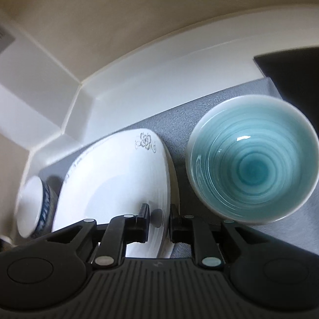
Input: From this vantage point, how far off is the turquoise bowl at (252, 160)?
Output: 17.3 cm or so.
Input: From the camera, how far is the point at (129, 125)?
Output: About 30.2 cm.
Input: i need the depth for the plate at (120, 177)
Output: The depth is 21.3 cm.
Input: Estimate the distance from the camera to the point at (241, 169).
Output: Somewhere near 17.6 cm.
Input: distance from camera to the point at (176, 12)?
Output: Close to 25.3 cm.
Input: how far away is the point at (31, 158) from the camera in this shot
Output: Somewhere near 36.4 cm.
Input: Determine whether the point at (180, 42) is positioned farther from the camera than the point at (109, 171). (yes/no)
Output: yes
